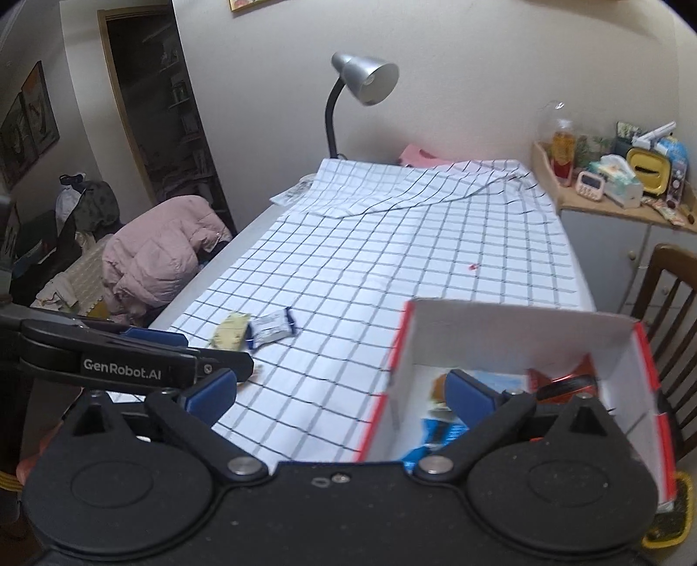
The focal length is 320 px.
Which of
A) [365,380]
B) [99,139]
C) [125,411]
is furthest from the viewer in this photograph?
[99,139]

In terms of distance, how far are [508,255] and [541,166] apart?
0.423m

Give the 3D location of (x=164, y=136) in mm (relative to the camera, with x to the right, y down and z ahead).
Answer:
(-1902, -1711, 2775)

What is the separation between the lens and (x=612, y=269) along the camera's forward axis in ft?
2.165

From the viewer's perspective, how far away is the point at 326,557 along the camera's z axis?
36 mm

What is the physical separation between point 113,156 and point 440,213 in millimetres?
2094

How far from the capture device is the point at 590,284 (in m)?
0.711

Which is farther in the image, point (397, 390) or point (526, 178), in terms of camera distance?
point (526, 178)

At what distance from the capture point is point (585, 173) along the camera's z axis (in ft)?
2.041

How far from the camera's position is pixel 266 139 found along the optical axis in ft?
3.742

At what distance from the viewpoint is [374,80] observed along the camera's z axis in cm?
66.2

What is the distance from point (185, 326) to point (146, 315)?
72.9cm

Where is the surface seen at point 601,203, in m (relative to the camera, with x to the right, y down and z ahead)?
(0.660, -0.238, 0.609)

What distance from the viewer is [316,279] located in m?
0.597

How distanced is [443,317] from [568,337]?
0.500ft

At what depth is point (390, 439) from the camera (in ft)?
0.989

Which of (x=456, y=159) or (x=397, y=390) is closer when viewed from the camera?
(x=397, y=390)

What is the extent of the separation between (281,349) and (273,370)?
0.039m

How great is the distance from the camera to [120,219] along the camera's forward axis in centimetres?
177.2

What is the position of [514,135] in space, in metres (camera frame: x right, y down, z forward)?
(0.549, -0.518, 0.844)

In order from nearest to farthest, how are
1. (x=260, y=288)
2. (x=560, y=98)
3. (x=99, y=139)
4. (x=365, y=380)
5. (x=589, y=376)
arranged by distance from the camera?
(x=589, y=376), (x=365, y=380), (x=260, y=288), (x=560, y=98), (x=99, y=139)

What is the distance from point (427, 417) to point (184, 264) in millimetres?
973

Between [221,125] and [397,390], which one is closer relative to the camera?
[397,390]
